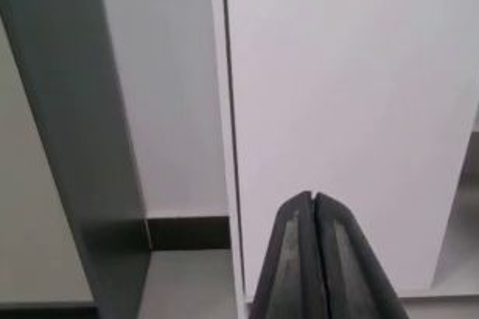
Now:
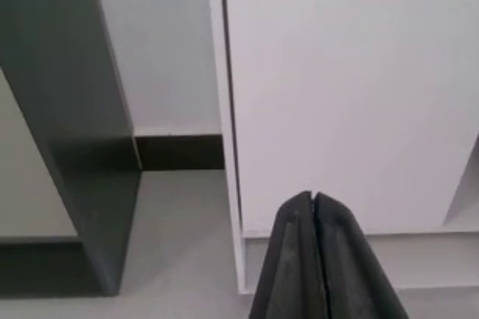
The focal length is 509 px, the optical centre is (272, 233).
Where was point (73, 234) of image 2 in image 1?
[89, 299]
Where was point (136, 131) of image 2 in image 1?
[148, 214]
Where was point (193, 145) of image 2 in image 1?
[201, 225]
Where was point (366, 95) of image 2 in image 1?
[352, 168]
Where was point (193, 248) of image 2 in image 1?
out of view
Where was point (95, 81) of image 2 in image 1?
[116, 166]
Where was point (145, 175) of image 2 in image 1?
[155, 254]
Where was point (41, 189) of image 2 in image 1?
[64, 255]
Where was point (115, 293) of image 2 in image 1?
out of view
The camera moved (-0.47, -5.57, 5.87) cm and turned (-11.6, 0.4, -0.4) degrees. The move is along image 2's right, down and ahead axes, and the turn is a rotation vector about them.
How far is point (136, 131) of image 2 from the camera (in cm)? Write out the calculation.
In image 1: (148, 214)
Lens distortion: small
Corrected for the turn = (148, 214) rotated by (11.6, -0.4, 0.4) degrees = (141, 108)
Parallax in y = 108 − 131 = -23 px
Pixels from centre = 108 − 233 = -125 px
Depth = (focal length × move down − pixels from centre × move ahead) ÷ parallax = (509 × (-5.57) − (-125) × 5.87) ÷ (-23) = (-2835.13 − (-733.75)) ÷ (-23) = -2101.38 ÷ (-23) = 91.4 cm
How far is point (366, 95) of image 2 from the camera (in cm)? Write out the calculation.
In image 1: (352, 168)
Lens distortion: small
Corrected for the turn = (352, 168) rotated by (11.6, -0.4, 0.4) degrees = (353, 60)
Parallax in y = 60 − 95 = -35 px
Pixels from centre = 60 − 233 = -173 px
Depth = (focal length × move down − pixels from centre × move ahead) ÷ parallax = (509 × (-5.57) − (-173) × 5.87) ÷ (-35) = (-2835.13 − (-1015.51)) ÷ (-35) = -1819.62 ÷ (-35) = 52.0 cm
